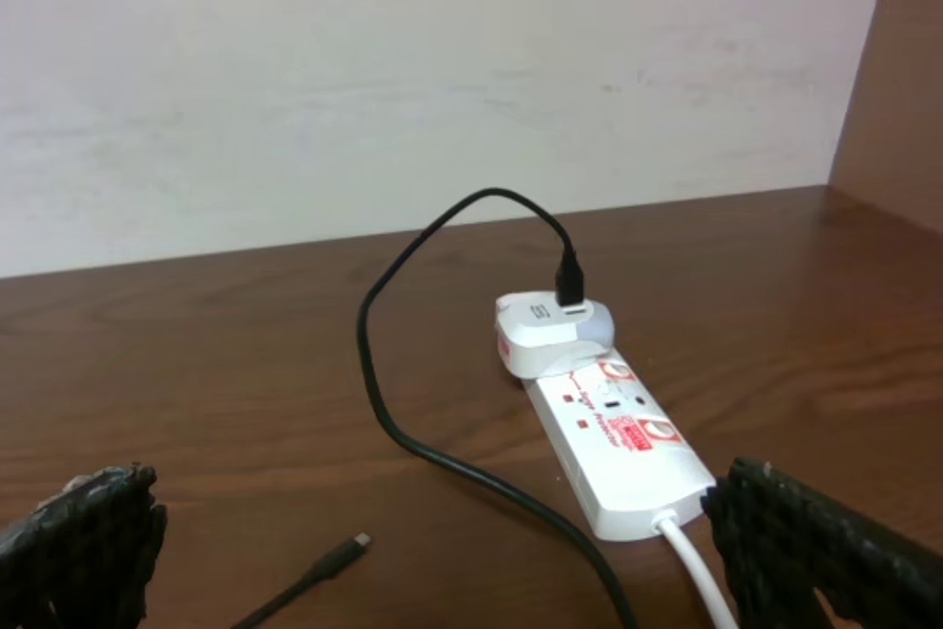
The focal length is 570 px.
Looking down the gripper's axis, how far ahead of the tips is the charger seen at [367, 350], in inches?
I'd say 12.0 inches.
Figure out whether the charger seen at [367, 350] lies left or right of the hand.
The answer is left.
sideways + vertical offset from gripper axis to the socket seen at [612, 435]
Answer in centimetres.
It's 10.1 centimetres right and 11.6 centimetres down.
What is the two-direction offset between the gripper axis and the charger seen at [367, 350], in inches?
Go 1.7 inches left and 5.2 inches down.
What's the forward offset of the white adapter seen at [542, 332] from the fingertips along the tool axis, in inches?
The white adapter seen at [542, 332]: 9.2 inches.
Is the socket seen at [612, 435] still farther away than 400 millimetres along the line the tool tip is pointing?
No.
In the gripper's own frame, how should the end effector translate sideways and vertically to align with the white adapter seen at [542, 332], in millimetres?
It's 70 millimetres right and 82 millimetres down.
